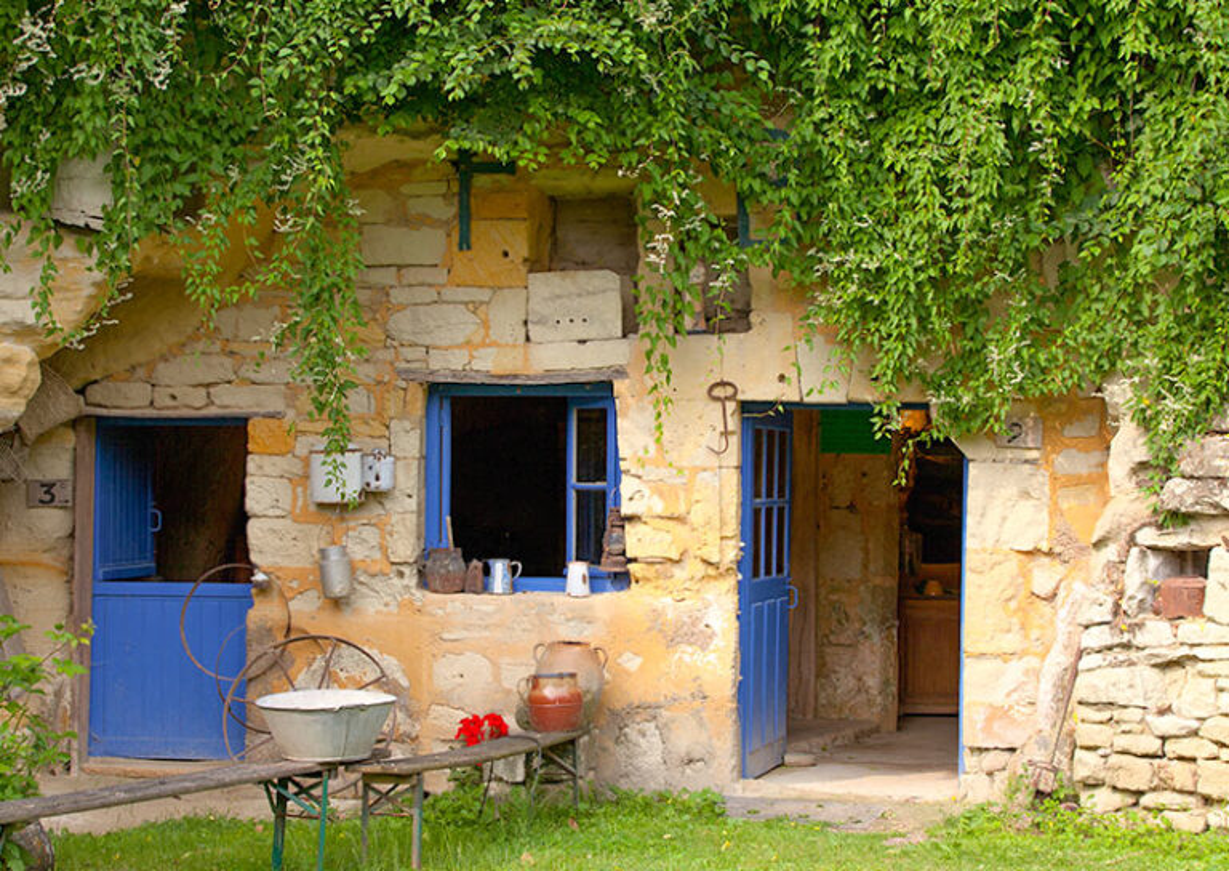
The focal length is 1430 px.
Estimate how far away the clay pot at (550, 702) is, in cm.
669.1
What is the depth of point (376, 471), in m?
7.38
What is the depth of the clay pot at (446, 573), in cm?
743.0
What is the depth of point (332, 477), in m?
7.33
